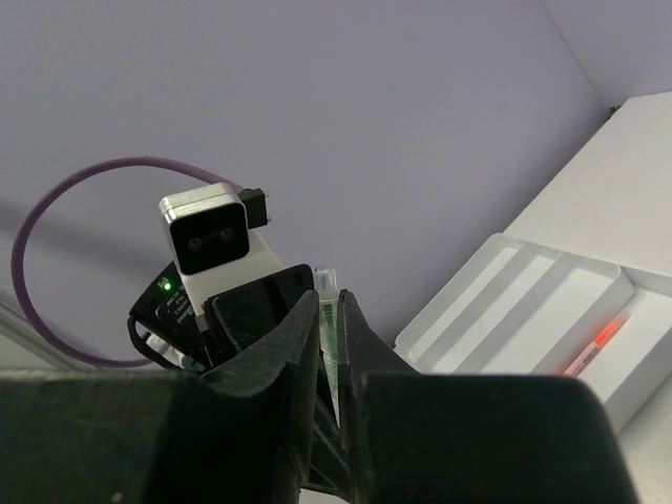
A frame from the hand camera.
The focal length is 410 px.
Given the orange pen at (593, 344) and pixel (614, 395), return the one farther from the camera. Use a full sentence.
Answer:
Ranking the orange pen at (593, 344) and pixel (614, 395) by depth, the farther comes out as the orange pen at (593, 344).
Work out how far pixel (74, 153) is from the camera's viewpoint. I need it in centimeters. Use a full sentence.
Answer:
In this image, the depth of pixel (74, 153) is roughly 60.4 centimeters.
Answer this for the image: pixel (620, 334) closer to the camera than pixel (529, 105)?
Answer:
yep
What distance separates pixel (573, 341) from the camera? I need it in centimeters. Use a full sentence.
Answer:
Looking through the camera, pixel (573, 341) is about 47.1 centimeters away.
